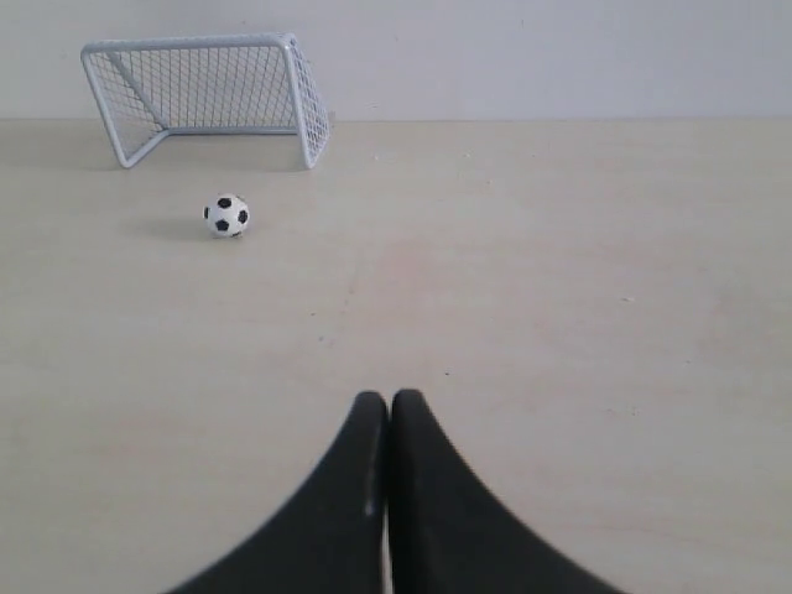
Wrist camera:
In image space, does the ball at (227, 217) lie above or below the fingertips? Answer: The ball at (227, 217) appears above the fingertips in the image.
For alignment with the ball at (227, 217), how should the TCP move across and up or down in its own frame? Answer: Go 0.13 metres to the left and 0.06 metres down.
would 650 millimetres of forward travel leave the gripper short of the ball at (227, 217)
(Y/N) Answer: N
